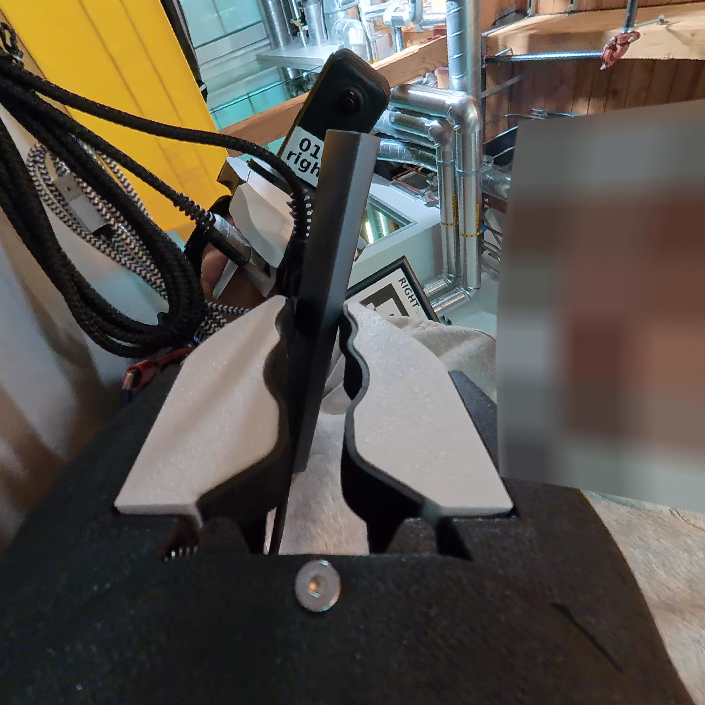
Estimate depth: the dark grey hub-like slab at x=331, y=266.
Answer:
11.3 cm.
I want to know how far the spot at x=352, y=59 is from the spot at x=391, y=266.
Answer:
84.3 cm.
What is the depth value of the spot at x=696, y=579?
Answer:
29.6 cm.
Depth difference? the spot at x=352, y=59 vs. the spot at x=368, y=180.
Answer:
10.6 cm.
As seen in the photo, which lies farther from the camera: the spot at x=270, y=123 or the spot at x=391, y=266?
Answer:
The spot at x=270, y=123.
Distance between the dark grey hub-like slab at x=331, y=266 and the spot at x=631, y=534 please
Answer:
33.5 cm.
